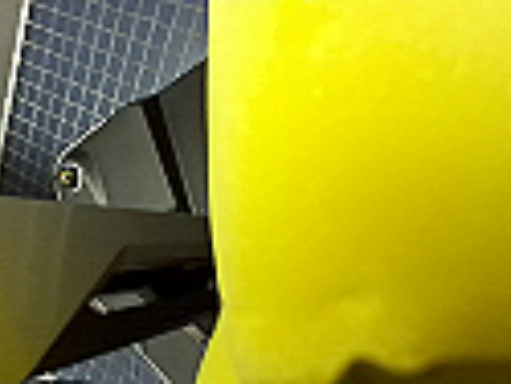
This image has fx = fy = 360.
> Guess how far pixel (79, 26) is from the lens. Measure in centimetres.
87.7 cm
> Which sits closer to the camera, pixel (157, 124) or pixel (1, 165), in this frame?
Pixel (157, 124)
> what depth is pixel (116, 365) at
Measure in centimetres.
99.0 cm
